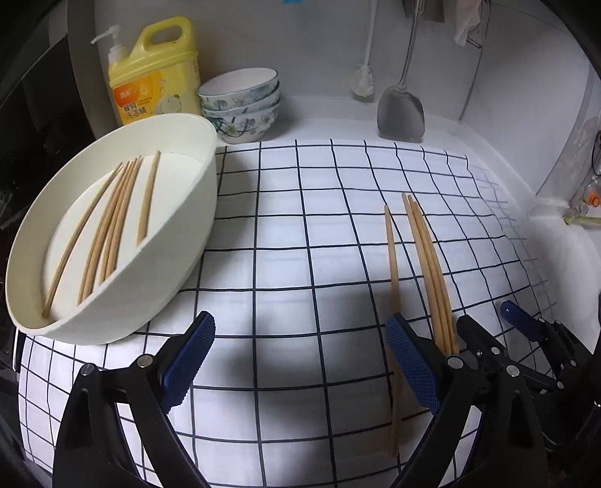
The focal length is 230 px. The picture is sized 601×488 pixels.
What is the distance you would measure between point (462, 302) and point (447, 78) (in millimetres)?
463

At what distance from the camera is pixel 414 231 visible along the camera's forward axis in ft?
0.730

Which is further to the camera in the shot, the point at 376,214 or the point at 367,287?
the point at 376,214

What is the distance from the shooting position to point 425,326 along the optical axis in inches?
6.51

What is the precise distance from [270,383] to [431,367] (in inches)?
4.39

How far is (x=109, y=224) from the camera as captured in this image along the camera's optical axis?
0.615ft

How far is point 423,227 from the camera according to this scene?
226 mm

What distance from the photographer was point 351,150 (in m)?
0.283

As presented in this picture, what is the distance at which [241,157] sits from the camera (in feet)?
0.902

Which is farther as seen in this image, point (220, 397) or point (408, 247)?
point (408, 247)

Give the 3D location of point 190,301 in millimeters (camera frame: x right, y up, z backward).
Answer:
(-90, -41, -169)

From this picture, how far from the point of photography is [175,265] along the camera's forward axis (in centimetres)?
14.3

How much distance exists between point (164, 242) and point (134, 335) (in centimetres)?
10.0

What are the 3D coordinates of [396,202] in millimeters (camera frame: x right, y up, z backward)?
(112, 57, -249)

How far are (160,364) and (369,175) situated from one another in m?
0.284

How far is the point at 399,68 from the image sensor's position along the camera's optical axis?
0.299m

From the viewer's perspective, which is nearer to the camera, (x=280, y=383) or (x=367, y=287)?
(x=280, y=383)

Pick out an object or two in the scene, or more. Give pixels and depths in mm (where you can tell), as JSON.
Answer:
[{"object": "metal spatula", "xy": [400, 109], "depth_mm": 297}, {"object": "cream bowl", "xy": [187, 233], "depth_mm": 144}, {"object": "brush", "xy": [364, 82], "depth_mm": 318}, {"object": "yellow detergent bottle", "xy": [154, 71]}]
